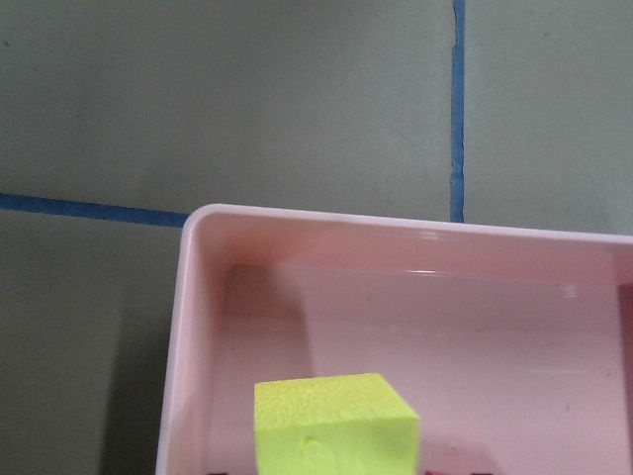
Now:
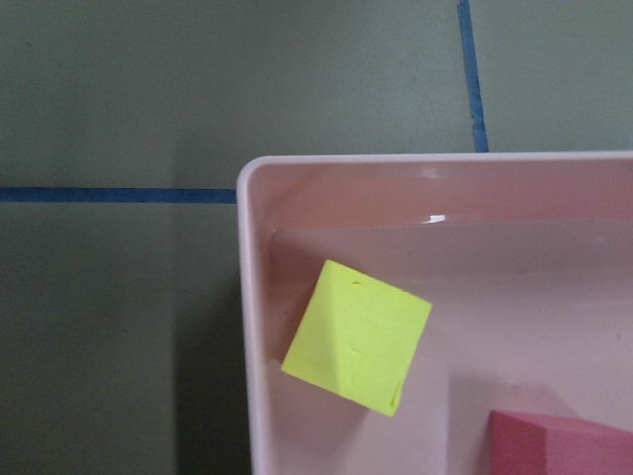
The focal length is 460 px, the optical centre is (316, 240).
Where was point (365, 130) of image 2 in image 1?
[340, 167]
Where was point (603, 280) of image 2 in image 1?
[564, 349]
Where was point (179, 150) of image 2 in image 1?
[146, 169]
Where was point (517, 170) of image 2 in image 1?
[476, 241]
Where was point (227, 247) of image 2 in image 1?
hidden
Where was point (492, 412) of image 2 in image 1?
[426, 471]
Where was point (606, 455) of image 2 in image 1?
out of view
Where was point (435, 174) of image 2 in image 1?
[391, 235]
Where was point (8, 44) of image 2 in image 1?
out of view
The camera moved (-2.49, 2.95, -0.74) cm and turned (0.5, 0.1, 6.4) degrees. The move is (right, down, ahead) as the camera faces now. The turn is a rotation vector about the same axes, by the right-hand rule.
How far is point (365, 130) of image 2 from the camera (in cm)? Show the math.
In image 1: (340, 167)
Lens distortion: small
Without the rotation = (340, 167) rotated by (-0.5, -0.1, -6.4) degrees = (331, 169)
Parallax in y = 169 - 130 = 39 px
Pixels from centre = 169 - 240 = -71 px
Depth = (focal length * move down - pixels from centre * move ahead) / parallax = (460 * 2.95 - (-71) * (-0.74)) / 39 = (1357 - 52.54) / 39 = 1304.46 / 39 = 33.4 cm
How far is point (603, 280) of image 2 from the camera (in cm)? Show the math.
In image 1: (564, 349)
Lens distortion: small
Without the rotation = (564, 349) rotated by (-0.5, -0.1, -6.4) degrees = (574, 325)
Parallax in y = 325 - 280 = 45 px
Pixels from centre = 325 - 240 = 85 px
Depth = (focal length * move down - pixels from centre * move ahead) / parallax = (460 * 2.95 - 85 * (-0.74)) / 45 = (1357 - (-62.9)) / 45 = 1419.9 / 45 = 31.6 cm
